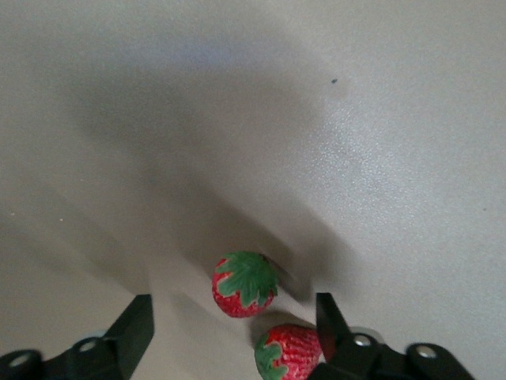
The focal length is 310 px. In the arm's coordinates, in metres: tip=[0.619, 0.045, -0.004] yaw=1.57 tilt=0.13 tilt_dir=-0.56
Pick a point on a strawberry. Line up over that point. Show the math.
Strawberry: at (243, 283)
Where the gripper would land: (234, 302)
Offset right in the image: about 0.007 m
Offset up in the image: about 0.023 m
Image right, in the arm's axes = (cos(yaw), sin(yaw)) = (cos(1.57), sin(1.57)) = (0.001, 1.000)
Image up, in the arm's axes = (-sin(yaw), cos(yaw)) = (-1.000, 0.001)
Move = offset right * image right + offset up * image up = 0.007 * (0.001, 1.000) + 0.023 * (-1.000, 0.001) = (-0.023, 0.007) m
Target = tip + move = (0.619, 0.045) + (-0.023, 0.007) = (0.596, 0.052) m
Length of the move = sqrt((-0.023)^2 + 0.007^2) = 0.024 m
Already lined up (within 0.02 m)? 0.024 >= 0.02, so no
